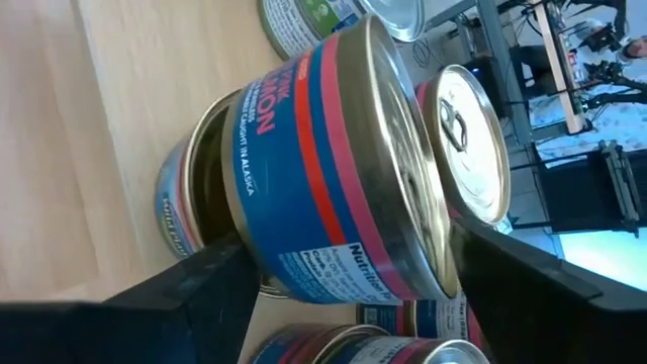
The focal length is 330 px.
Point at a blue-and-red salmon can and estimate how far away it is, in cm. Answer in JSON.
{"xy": [336, 198], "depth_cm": 7.5}
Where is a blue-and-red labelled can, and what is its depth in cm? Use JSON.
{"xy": [304, 343], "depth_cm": 14.1}
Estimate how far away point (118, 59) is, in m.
0.14
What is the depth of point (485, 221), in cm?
16.1
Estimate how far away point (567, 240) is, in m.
2.99
